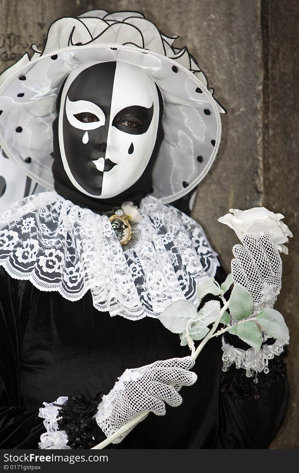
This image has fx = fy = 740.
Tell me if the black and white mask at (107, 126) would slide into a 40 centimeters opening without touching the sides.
Yep

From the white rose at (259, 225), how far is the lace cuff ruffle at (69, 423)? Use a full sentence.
Measured point to point, the white rose at (259, 225) and the lace cuff ruffle at (69, 423) are 0.421 meters apart.

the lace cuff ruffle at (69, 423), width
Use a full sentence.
The lace cuff ruffle at (69, 423) is roughly 0.122 meters across.

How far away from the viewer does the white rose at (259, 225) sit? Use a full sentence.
The depth of the white rose at (259, 225) is 1.161 meters.

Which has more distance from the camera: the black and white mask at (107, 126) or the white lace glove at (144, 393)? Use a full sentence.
Comparing the white lace glove at (144, 393) with the black and white mask at (107, 126), the object at greater depth is the black and white mask.

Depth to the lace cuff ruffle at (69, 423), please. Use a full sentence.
The lace cuff ruffle at (69, 423) appears at a camera distance of 1.129 meters.

